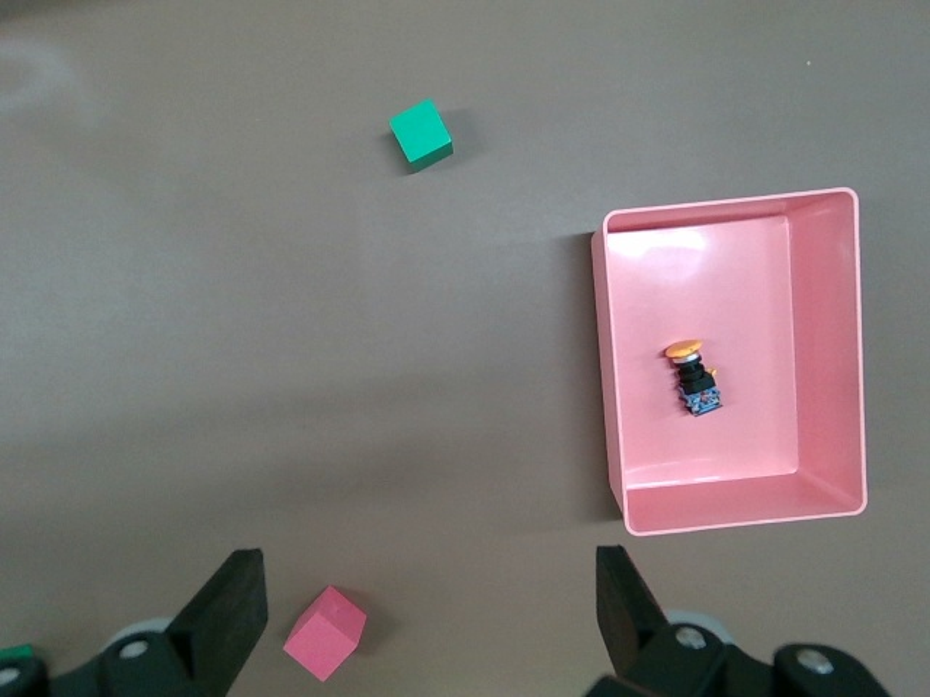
will need to grip the green cube at 425,138, how wide is it
Report lengths in centimetres.
=> approx. 4.8 cm
